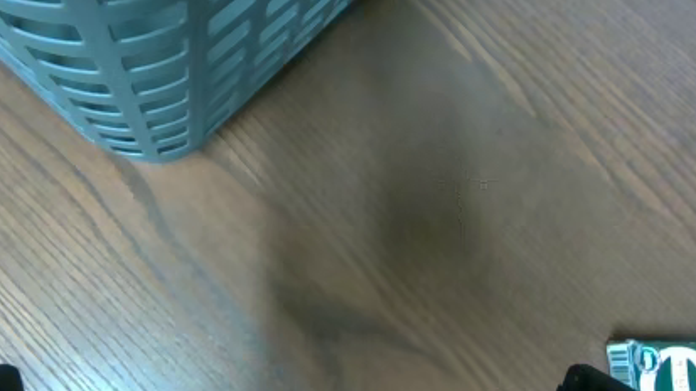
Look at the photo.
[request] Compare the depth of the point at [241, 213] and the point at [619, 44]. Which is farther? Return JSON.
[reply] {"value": "point at [619, 44]"}
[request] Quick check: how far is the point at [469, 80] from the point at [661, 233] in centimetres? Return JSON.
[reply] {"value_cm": 17.1}
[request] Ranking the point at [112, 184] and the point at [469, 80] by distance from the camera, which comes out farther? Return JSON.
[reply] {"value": "point at [469, 80]"}
